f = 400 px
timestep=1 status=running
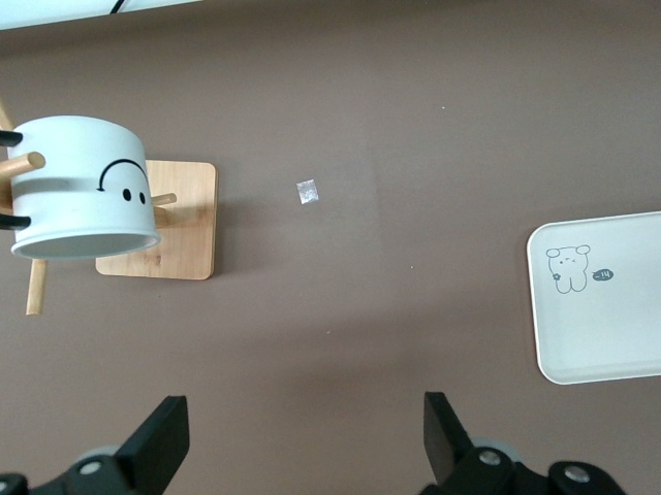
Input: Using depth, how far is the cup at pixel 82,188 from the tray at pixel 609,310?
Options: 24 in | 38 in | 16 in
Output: 24 in
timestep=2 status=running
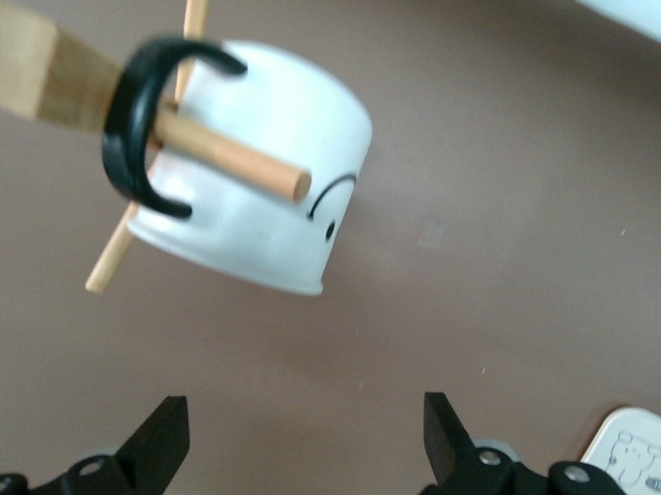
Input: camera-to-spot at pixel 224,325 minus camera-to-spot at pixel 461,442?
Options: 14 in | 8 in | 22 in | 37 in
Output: 14 in
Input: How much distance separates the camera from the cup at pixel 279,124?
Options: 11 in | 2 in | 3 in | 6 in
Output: 6 in
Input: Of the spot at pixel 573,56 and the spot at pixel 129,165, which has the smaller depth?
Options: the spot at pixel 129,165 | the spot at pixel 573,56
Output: the spot at pixel 129,165
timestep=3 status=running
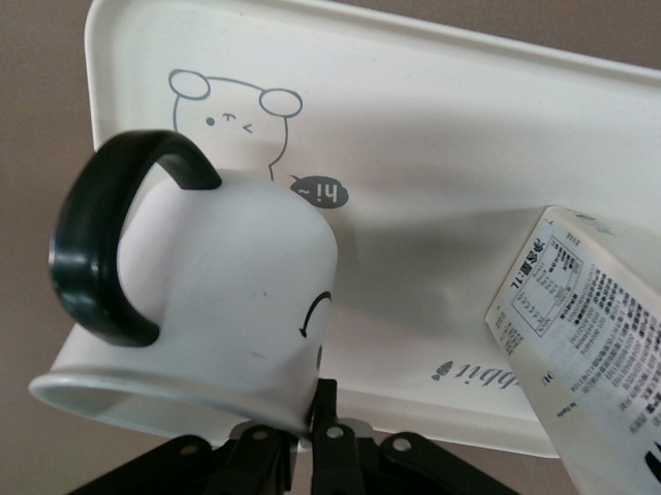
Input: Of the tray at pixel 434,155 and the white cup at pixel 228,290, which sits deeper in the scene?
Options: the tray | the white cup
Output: the tray
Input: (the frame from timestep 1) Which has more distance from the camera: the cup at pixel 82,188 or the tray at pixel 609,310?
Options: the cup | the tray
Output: the tray
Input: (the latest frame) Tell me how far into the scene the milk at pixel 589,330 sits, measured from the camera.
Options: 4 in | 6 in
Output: 6 in
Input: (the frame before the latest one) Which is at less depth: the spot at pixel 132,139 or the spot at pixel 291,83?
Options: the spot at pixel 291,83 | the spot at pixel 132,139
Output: the spot at pixel 132,139
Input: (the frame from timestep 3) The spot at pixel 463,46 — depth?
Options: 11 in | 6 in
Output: 6 in
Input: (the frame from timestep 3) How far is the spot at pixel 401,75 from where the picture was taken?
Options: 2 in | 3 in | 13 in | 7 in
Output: 7 in
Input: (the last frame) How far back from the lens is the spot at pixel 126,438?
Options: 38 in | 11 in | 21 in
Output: 11 in
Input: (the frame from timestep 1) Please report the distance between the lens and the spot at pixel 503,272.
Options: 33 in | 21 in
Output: 21 in
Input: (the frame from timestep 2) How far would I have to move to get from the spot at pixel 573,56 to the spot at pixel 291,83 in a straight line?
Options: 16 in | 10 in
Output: 16 in
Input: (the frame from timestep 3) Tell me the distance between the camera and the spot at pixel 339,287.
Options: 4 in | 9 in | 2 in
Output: 9 in
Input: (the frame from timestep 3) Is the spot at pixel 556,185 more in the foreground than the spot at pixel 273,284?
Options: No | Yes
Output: No
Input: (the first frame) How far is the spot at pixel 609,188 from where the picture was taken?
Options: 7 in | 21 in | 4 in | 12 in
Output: 21 in
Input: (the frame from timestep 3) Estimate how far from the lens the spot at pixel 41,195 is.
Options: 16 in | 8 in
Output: 8 in
